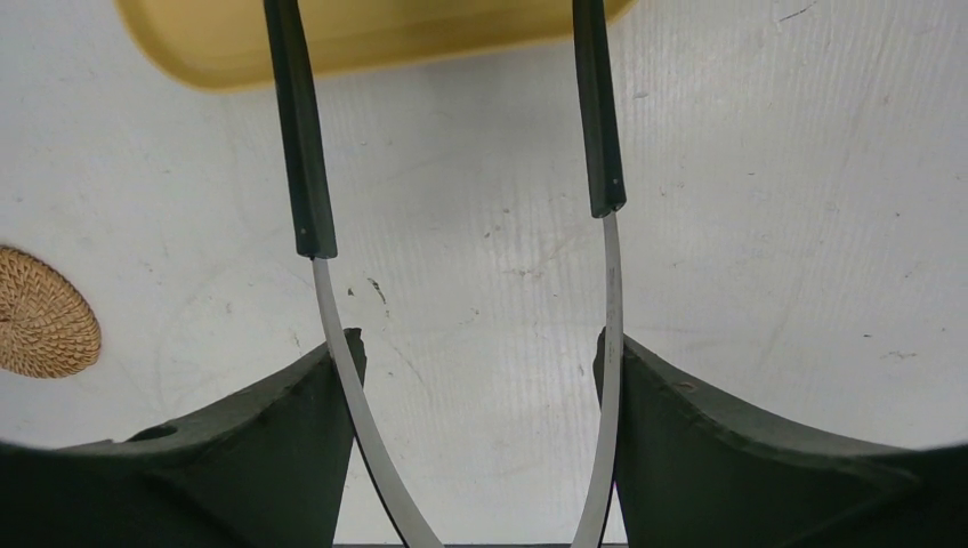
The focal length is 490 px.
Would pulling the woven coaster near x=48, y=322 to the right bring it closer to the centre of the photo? yes
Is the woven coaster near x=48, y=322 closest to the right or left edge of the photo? left
